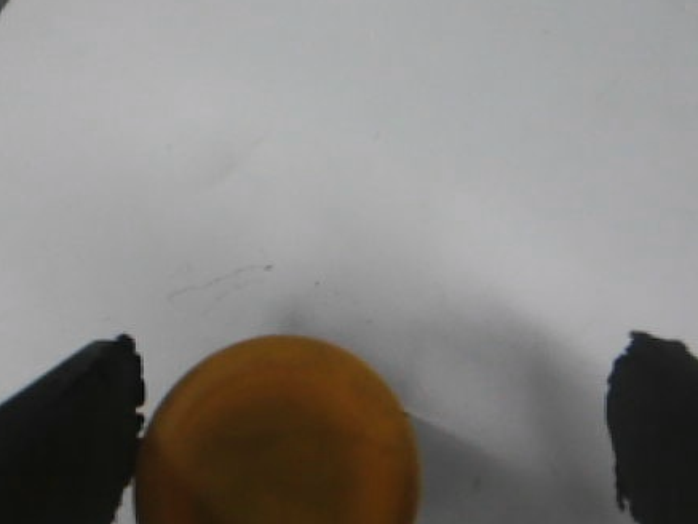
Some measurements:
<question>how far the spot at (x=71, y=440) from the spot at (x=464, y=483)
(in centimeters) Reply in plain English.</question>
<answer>In the real scene, the spot at (x=71, y=440) and the spot at (x=464, y=483) are separated by 10 centimeters, point to point.</answer>
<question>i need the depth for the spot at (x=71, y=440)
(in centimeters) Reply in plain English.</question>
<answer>Looking through the camera, the spot at (x=71, y=440) is about 10 centimeters away.</answer>
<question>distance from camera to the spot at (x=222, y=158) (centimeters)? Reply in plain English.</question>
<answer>The distance between the lens and the spot at (x=222, y=158) is 19 centimeters.</answer>
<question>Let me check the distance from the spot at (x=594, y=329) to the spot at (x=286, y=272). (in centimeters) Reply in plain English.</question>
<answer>Taking depth into account, the spot at (x=594, y=329) and the spot at (x=286, y=272) are 7 centimeters apart.</answer>
